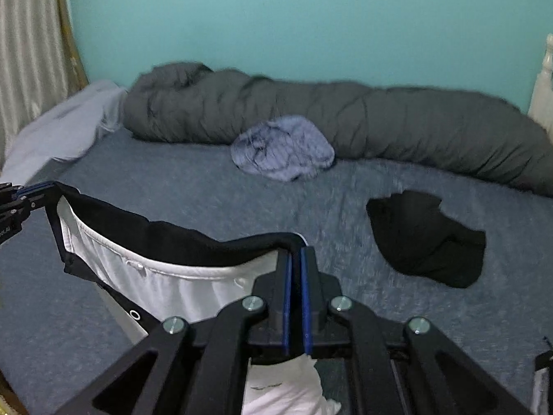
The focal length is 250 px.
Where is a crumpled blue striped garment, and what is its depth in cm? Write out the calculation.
Position in the image: (283, 150)
Opposite edges: (232, 159), (326, 140)
Span in the image = sqrt((326 - 232)**2 + (159 - 140)**2) = 96 px
True span ~ 29.4 cm
Distance = focal length * true span / span in the image = 250 * 29.4 / 96 = 76.6 cm
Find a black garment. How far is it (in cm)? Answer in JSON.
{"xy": [427, 241], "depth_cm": 45.1}
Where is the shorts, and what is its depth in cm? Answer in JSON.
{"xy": [164, 282], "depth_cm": 13.1}
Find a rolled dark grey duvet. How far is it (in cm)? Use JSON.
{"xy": [337, 129], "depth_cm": 74.6}
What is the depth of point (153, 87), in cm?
84.8
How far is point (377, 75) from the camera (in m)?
0.940
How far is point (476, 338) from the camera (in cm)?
33.3
